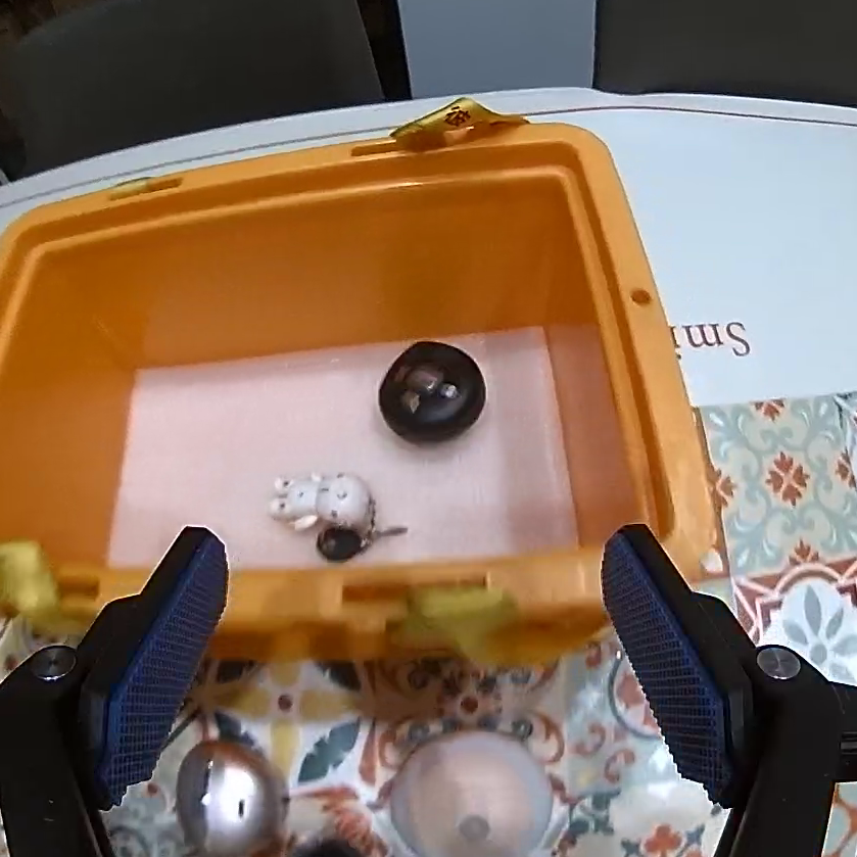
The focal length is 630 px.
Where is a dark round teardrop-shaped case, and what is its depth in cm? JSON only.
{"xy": [433, 391], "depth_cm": 31.5}
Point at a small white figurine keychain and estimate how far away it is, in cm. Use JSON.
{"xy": [324, 498], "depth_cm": 29.4}
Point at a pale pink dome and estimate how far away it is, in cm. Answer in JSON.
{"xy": [472, 800], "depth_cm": 22.1}
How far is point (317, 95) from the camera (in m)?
0.56
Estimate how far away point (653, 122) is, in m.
0.46
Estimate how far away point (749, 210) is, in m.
0.40
